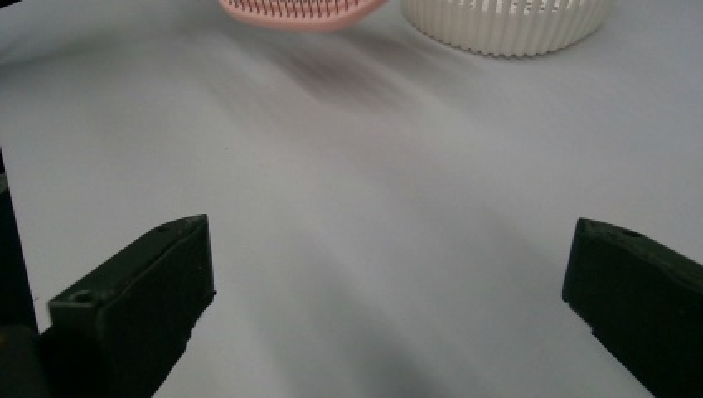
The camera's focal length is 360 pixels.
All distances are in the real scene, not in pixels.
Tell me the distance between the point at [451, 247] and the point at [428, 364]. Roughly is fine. Roughly 51 millimetres.
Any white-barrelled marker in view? Nope.
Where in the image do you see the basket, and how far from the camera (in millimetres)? [506, 24], 215 millimetres
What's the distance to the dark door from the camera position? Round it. No dark door visible.
